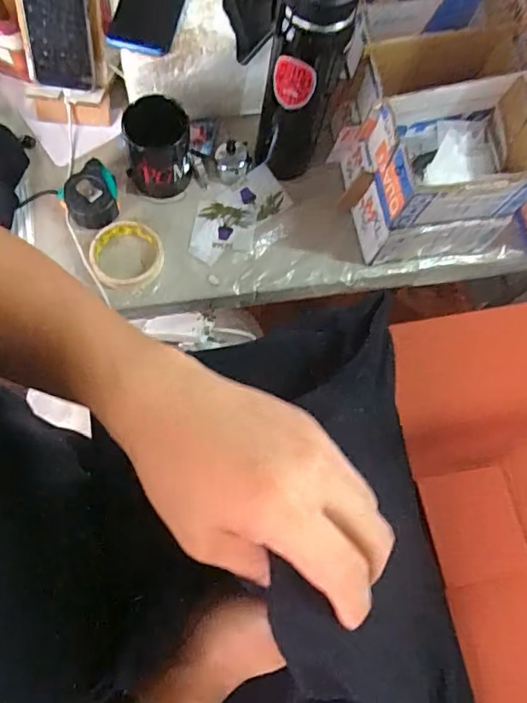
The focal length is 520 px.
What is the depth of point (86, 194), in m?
0.671
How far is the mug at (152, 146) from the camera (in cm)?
67.1
